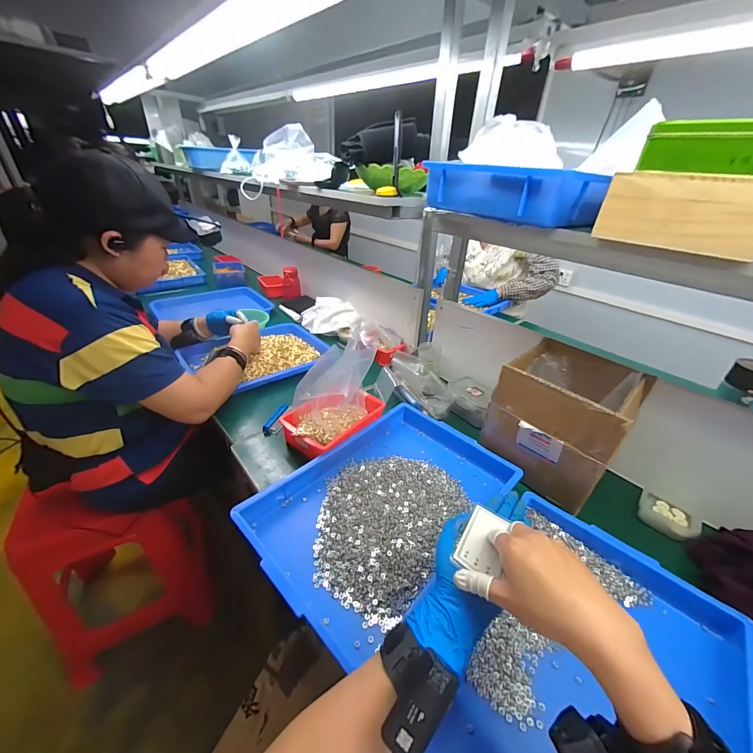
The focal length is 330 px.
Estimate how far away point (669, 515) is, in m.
0.566
